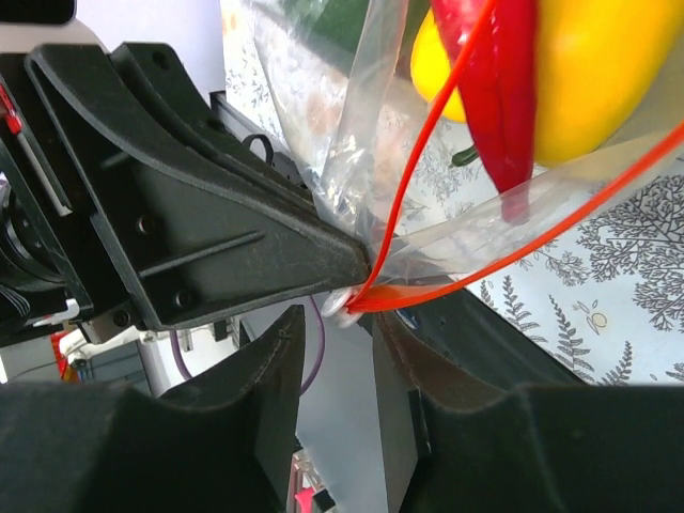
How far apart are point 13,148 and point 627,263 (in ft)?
0.816

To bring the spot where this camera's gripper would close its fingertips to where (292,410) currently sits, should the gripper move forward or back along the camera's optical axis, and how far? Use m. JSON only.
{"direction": "back", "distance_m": 0.036}

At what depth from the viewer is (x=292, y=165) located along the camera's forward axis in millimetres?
471

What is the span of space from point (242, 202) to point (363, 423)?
0.411 meters

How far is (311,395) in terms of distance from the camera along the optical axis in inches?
24.02

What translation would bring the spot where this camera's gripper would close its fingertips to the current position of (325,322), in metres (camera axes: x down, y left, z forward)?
(0.053, 0.019, 0.352)

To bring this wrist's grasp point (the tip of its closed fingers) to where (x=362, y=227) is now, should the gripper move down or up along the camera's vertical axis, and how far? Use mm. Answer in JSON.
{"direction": "up", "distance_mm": 29}

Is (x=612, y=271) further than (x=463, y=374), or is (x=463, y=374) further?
(x=612, y=271)

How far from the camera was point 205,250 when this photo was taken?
142mm

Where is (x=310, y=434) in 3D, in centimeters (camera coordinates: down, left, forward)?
(27.3, 5.0, 66.0)

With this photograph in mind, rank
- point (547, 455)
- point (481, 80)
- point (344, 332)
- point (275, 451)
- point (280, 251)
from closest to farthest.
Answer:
point (547, 455), point (275, 451), point (481, 80), point (280, 251), point (344, 332)

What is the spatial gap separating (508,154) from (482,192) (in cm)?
14.1

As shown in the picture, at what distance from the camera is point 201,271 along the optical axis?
0.154 meters

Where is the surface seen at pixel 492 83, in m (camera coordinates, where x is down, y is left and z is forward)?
(-0.046, -0.039, 0.108)

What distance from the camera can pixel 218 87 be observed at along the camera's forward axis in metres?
0.627

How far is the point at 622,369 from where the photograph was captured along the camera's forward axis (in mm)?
207

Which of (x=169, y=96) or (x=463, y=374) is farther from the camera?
(x=169, y=96)

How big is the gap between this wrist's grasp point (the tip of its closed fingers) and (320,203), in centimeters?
4.2

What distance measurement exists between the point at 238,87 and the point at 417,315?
397mm

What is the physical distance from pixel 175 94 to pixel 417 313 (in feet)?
0.822

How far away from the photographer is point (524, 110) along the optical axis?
11.2cm

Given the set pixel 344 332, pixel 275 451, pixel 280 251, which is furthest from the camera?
pixel 344 332

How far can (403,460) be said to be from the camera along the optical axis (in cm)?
7.5

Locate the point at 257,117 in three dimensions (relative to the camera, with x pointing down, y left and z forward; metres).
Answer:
(-0.181, 0.107, 0.525)

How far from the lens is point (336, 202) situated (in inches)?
5.08

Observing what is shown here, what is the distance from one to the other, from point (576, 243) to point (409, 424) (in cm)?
18.4

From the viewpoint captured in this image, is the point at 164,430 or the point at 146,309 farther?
the point at 146,309
